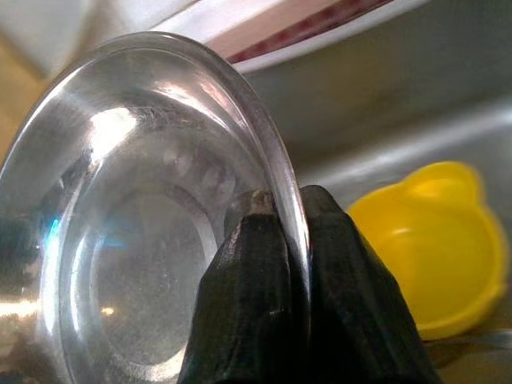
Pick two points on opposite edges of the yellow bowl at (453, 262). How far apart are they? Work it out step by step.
True size ≈ 10.2 cm
Endpoints: (405, 179), (485, 316)
Size in the image = √((485 − 405)² + (316 − 179)²) = 159 px
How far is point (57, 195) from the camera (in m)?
0.172
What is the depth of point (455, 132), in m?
0.307
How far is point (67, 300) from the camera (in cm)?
16.6
